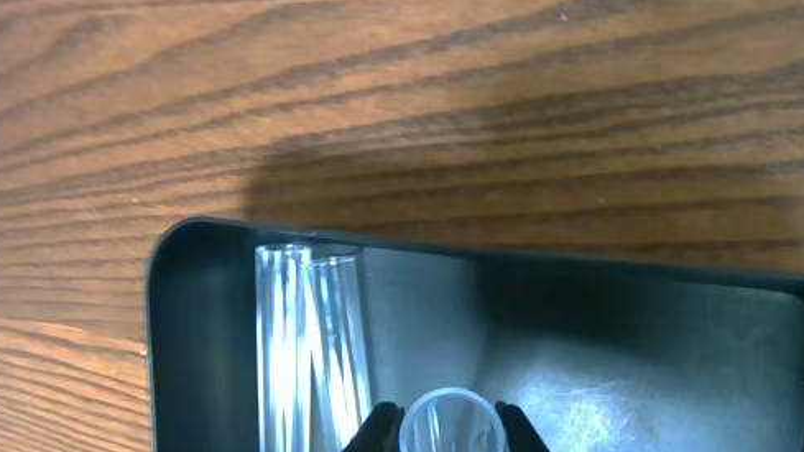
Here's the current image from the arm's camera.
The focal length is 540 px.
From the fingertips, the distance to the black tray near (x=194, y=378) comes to 0.103 m.
